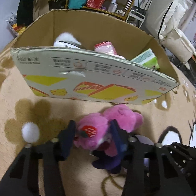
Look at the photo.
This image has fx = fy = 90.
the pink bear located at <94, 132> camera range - 4 inches
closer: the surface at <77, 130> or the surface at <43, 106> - The surface at <77, 130>
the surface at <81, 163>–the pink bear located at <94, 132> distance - 3 inches
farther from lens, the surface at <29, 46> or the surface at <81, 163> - The surface at <81, 163>
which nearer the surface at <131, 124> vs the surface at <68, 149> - The surface at <68, 149>
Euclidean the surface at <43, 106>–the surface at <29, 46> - 4 inches
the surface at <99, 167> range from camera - 5 inches
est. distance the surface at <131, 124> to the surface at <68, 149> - 4 inches
